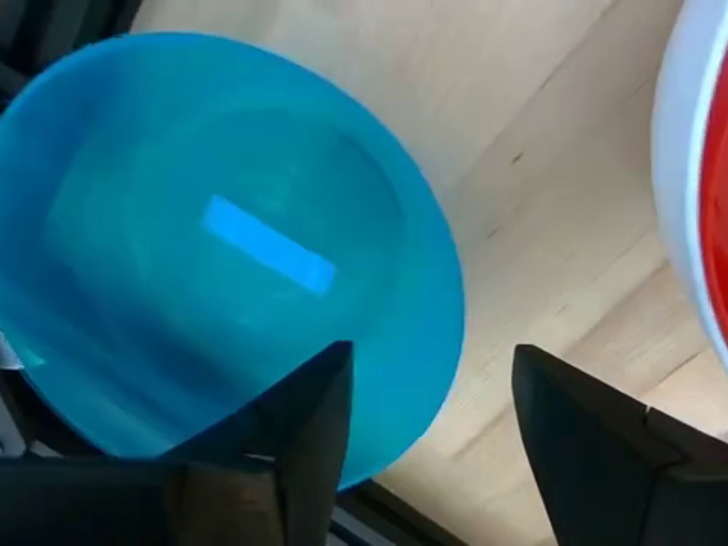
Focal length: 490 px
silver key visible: No.
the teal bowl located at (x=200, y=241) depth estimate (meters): 0.153
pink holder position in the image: Pink holder not found.
